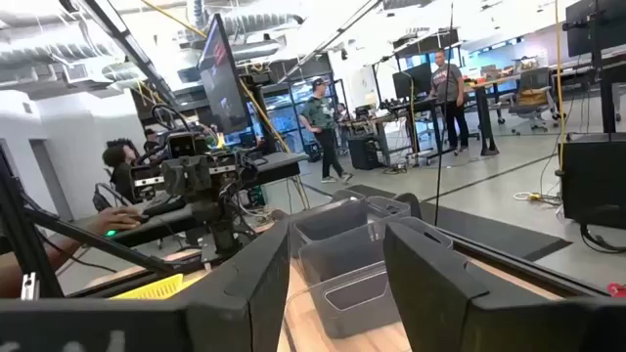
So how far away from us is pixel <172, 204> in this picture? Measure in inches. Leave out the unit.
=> 44.3
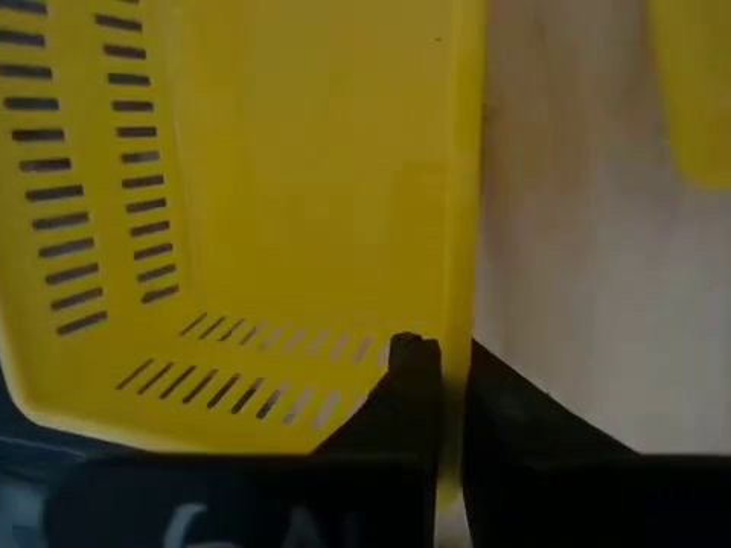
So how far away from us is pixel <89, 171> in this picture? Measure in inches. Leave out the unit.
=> 6.8
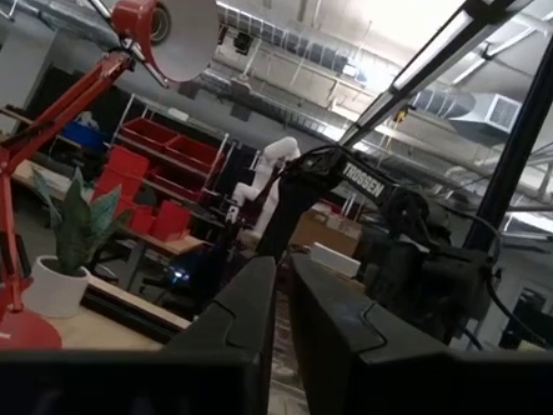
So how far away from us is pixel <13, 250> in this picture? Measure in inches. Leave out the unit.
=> 20.8
